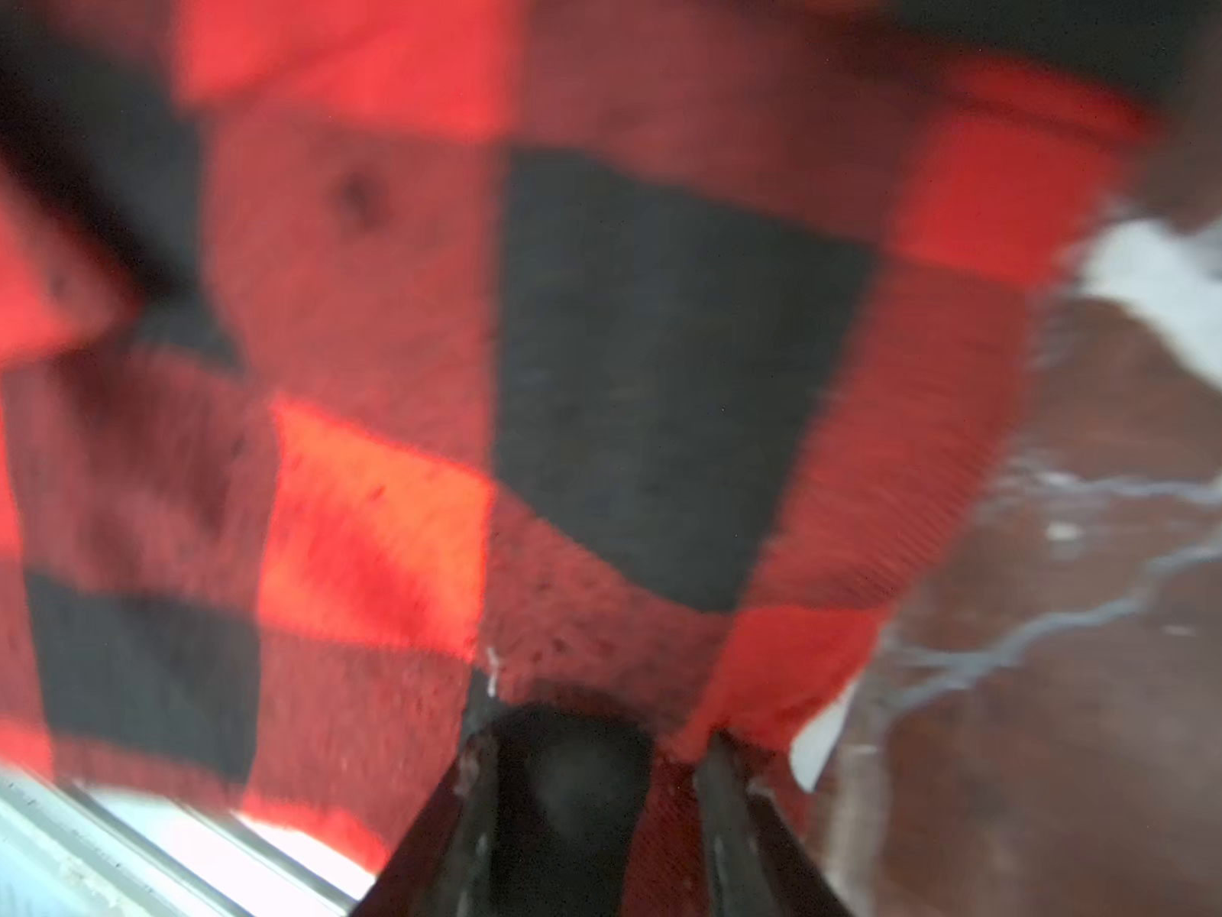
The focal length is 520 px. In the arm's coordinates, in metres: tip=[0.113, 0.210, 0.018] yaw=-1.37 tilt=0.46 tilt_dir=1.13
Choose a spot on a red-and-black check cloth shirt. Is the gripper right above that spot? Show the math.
Red-and-black check cloth shirt: pixel (586, 173)
Where the gripper would land: (584, 757)
Error right in the picture ~ 0.005 m
Error up in the picture ~ 0.089 m
Picture right, in the arm's axes = (cos(yaw), sin(yaw)) = (cos(-1.37), sin(-1.37)) = (0.199, -0.980)
Picture up, in the arm's axes = (-sin(yaw), cos(yaw)) = (0.980, 0.199)
Move = error right * picture right + error up * picture up = 0.005 * (0.199, -0.980) + 0.089 * (0.980, 0.199) = (0.088, 0.013) m
Goal = tip + move = (0.113, 0.210) + (0.088, 0.013) = (0.201, 0.223) m
Distance to move = sqrt(0.088**2 + 0.013**2) = 0.089 m
Lined up (within 0.02 m)? 0.089 >= 0.02, so no
